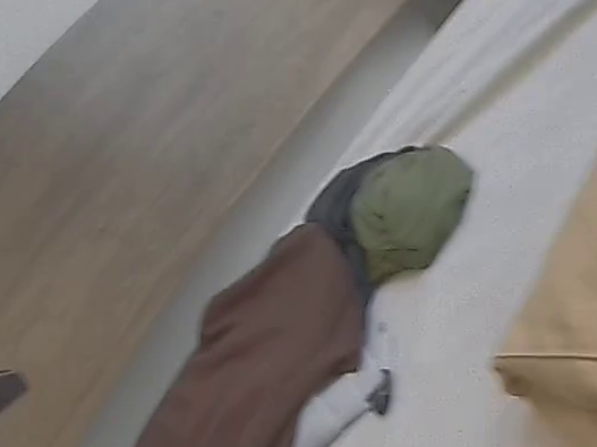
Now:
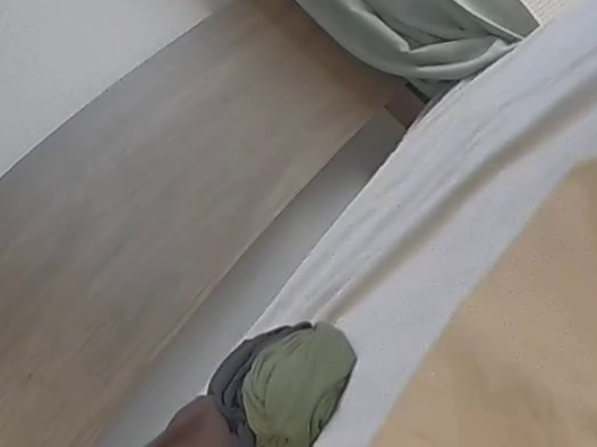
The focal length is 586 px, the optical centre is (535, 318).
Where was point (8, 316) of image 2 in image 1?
[79, 171]
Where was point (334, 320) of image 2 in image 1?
[442, 143]
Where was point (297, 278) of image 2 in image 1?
[378, 120]
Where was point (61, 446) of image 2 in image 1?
[139, 298]
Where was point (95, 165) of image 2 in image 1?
[160, 18]
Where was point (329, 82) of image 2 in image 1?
out of view
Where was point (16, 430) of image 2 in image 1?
[92, 284]
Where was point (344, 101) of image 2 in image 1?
out of view
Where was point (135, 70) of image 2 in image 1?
out of view
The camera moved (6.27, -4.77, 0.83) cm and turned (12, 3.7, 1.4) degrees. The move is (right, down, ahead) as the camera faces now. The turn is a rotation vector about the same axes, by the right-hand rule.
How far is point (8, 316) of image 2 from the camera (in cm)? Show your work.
Same point in image 1: (79, 171)
Lens distortion: too large to triangulate
Depth by eye ≈ 68.9 cm
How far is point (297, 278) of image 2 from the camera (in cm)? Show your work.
Same point in image 1: (378, 120)
Lens distortion: too large to triangulate
Depth by eye ≈ 86.2 cm
